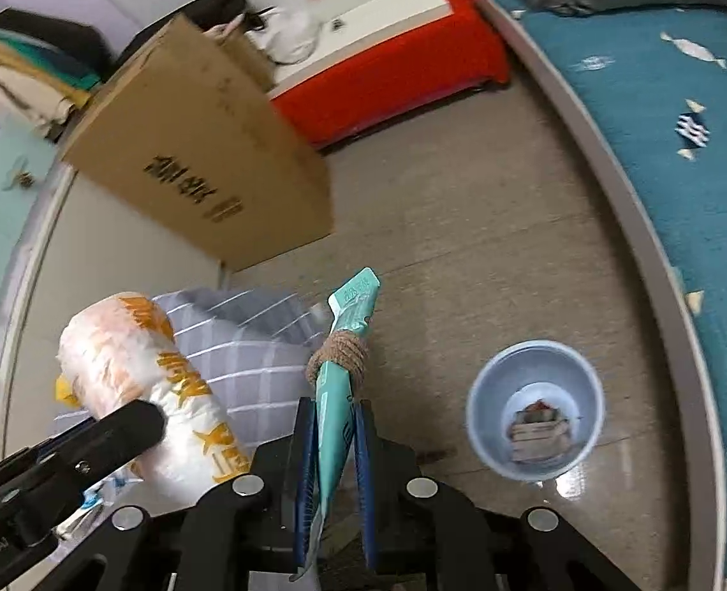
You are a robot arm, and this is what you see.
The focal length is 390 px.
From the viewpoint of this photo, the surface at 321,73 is 114.9 centimeters away.
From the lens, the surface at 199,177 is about 103.0 centimeters away.
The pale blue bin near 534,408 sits 78.0 centimeters from the camera.
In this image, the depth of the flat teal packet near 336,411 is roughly 10.9 centimeters.
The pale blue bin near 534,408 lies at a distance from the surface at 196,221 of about 112.3 centimeters.
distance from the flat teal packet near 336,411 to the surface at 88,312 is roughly 11.0 centimeters
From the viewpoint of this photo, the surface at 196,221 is 119.7 centimeters away.
